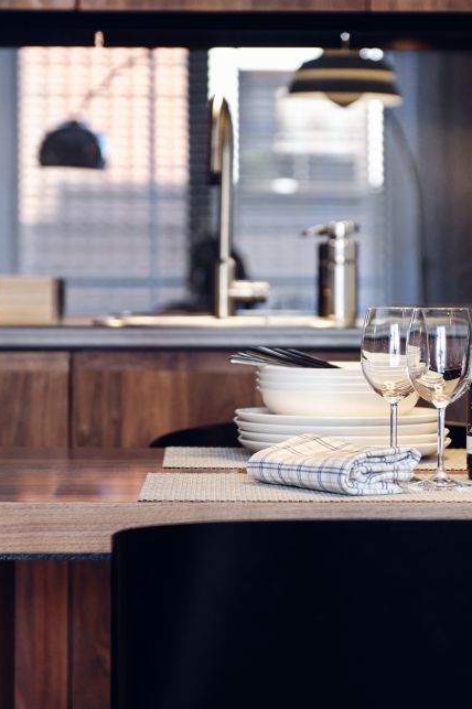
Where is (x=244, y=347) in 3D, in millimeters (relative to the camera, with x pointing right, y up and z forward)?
(17, 14, 2905)

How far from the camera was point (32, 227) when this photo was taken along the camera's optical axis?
3.67 metres

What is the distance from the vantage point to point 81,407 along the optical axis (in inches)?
115

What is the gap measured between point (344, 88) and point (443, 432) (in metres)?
2.10

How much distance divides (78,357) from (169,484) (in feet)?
4.55

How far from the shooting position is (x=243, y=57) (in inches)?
143

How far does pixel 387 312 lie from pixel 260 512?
0.84ft

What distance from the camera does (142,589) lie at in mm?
1177

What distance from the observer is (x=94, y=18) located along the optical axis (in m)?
3.44

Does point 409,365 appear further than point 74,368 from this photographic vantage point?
No

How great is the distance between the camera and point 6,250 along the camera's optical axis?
3.65 meters

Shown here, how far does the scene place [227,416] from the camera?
293 cm

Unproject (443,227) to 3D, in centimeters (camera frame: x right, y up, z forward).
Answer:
(54, 33, 366)

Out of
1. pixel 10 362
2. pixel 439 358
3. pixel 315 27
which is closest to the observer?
pixel 439 358

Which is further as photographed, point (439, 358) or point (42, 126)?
point (42, 126)

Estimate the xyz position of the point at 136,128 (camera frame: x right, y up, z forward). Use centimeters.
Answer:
(-26, 58, 368)

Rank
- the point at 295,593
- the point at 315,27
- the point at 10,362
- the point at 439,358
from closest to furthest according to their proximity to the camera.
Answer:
the point at 295,593
the point at 439,358
the point at 10,362
the point at 315,27

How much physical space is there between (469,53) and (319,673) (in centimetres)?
274

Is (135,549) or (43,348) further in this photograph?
(43,348)

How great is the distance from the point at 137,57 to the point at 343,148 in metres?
0.58

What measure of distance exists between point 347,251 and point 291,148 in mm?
390

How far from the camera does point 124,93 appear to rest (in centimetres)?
366

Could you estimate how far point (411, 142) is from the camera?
12.0ft
